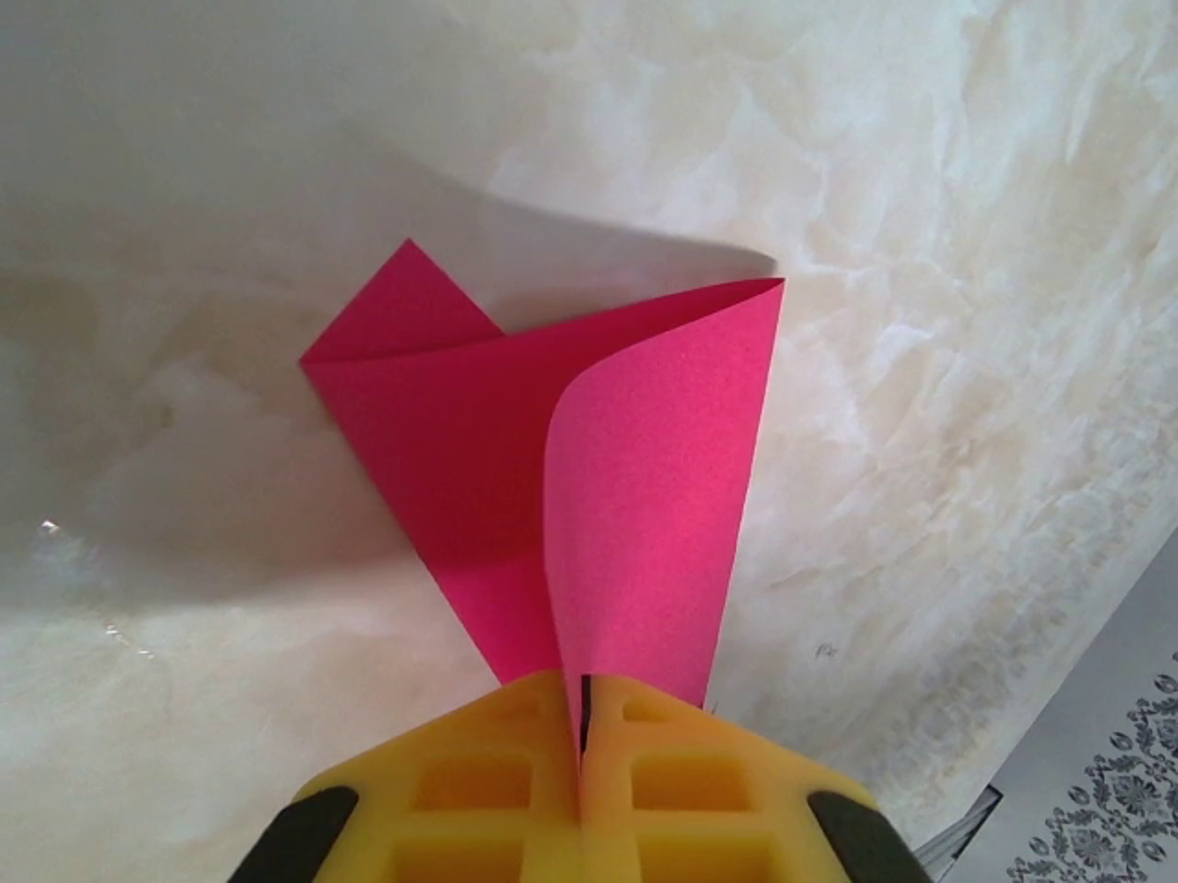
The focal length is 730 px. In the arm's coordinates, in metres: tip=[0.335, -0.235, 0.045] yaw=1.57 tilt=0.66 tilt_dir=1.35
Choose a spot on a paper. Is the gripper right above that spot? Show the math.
Paper: at (558, 468)
Going straight down, the gripper lands at: (478, 592)
Error right in the image ≈ 0.015 m
Error up in the image ≈ 0.018 m
Image right, in the arm's axes = (cos(yaw), sin(yaw)) = (cos(1.57), sin(1.57)) = (0.001, 1.000)
Image up, in the arm's axes = (-sin(yaw), cos(yaw)) = (-1.000, 0.001)
Move = error right × image right + error up × image up = 0.015 × (0.001, 1.000) + 0.018 × (-1.000, 0.001) = (-0.018, 0.015) m
New position = tip + move = (0.335, -0.235) + (-0.018, 0.015) = (0.317, -0.220) m
Length of the move = √((-0.018)² + 0.015²) = 0.023 m
Lined up (within 0.02 m)? 0.023 ≥ 0.02, so no
